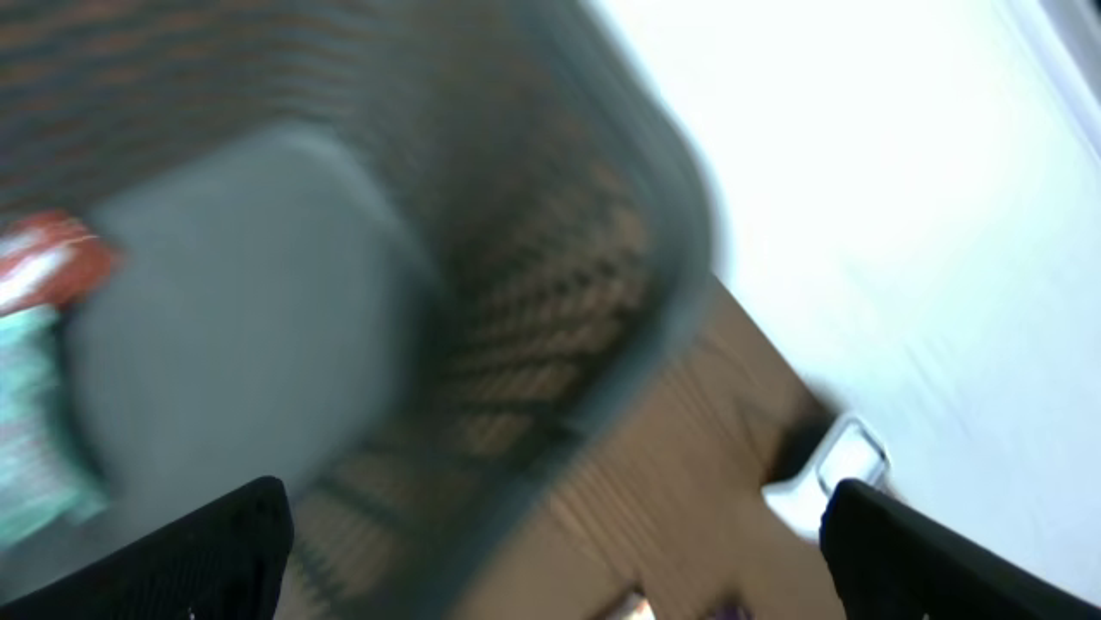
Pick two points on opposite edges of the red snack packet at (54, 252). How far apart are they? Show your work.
True size ≈ 5.6 cm
Endpoints: (49, 212), (61, 306)
Size in pixels = √((61 − 49)² + (306 − 212)²) = 95 px
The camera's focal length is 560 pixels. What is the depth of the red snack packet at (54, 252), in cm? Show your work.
Depth = focal length × true size ÷ size in pixels = 560 × 5.6 ÷ 95 = 33.0 cm
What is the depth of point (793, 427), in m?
0.68
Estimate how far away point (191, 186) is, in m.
0.39
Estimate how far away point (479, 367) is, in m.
0.39
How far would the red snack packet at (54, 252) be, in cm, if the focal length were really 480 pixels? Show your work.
Depth = focal length × true size ÷ size in pixels = 480 × 5.6 ÷ 95 = 28.3 cm
